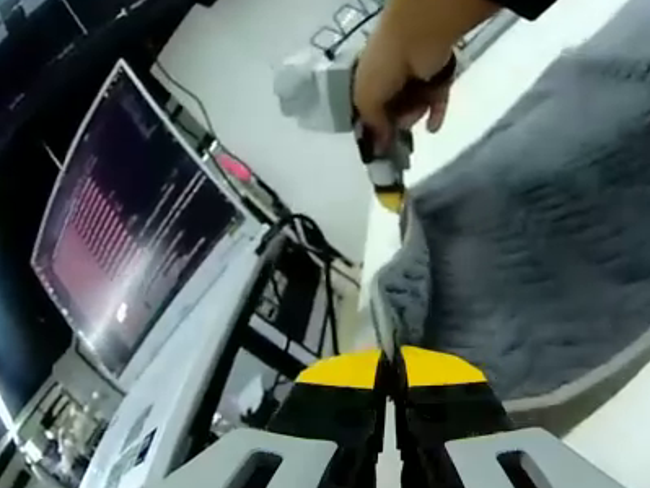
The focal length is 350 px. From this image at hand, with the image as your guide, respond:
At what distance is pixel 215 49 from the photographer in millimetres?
2468

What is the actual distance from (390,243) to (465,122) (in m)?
0.267

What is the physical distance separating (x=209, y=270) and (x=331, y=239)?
2.529 m

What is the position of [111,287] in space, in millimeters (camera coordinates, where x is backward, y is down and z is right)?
(-357, 60, -259)

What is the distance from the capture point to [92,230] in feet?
1.125

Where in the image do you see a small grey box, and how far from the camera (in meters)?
(305, 90), 0.268 meters

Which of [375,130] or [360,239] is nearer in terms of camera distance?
[375,130]

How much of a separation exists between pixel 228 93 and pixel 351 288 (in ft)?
6.120

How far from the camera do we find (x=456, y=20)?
17.4 cm

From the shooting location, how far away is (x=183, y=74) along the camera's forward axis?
255.1cm

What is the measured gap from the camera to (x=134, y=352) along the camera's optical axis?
377mm

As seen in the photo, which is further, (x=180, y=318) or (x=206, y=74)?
(x=206, y=74)

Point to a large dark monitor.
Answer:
(4, 52)

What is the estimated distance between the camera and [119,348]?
1.255ft

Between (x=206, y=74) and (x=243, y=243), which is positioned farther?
(x=206, y=74)

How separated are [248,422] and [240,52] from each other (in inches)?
106.25

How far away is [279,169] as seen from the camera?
2.706 metres

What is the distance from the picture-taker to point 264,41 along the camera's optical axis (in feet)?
7.989

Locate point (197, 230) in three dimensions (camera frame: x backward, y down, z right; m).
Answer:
(-0.310, -0.010, -0.120)
